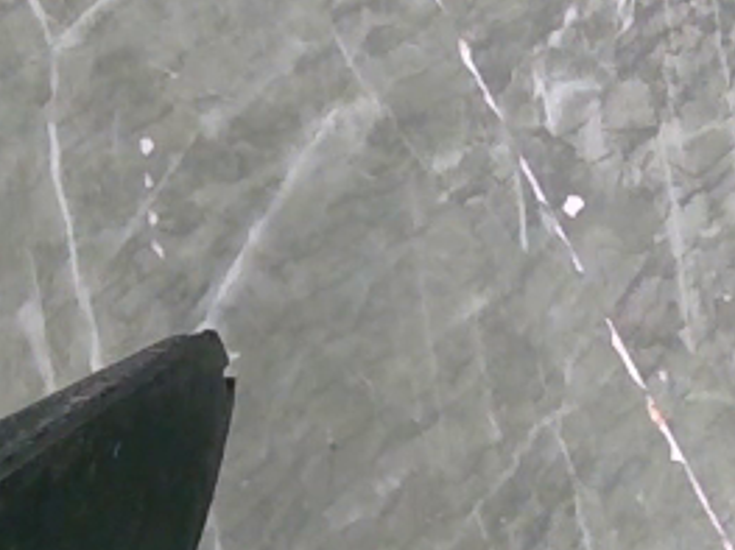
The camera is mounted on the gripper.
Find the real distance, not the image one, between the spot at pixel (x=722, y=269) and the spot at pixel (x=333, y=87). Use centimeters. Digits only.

13.9

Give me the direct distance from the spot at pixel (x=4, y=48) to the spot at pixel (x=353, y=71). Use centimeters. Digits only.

9.5

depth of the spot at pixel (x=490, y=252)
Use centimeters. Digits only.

37.0

